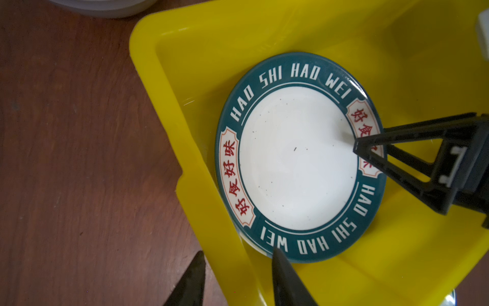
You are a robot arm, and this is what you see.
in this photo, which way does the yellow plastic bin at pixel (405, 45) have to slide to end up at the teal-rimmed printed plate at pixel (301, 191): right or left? left
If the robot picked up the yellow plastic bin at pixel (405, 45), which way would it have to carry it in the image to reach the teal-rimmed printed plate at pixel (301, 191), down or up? down
